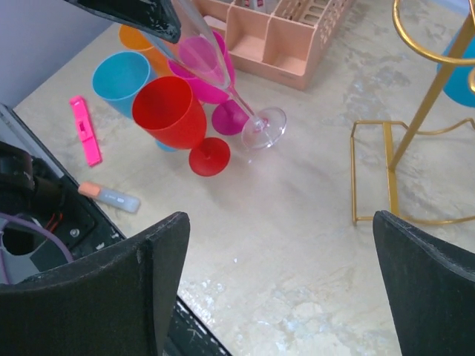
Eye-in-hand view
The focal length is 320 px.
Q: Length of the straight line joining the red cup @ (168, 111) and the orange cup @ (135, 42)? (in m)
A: 0.132 m
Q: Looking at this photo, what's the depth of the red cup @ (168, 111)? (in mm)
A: 462 mm
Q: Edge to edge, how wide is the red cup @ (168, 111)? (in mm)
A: 101 mm
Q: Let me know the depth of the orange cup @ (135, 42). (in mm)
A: 491 mm
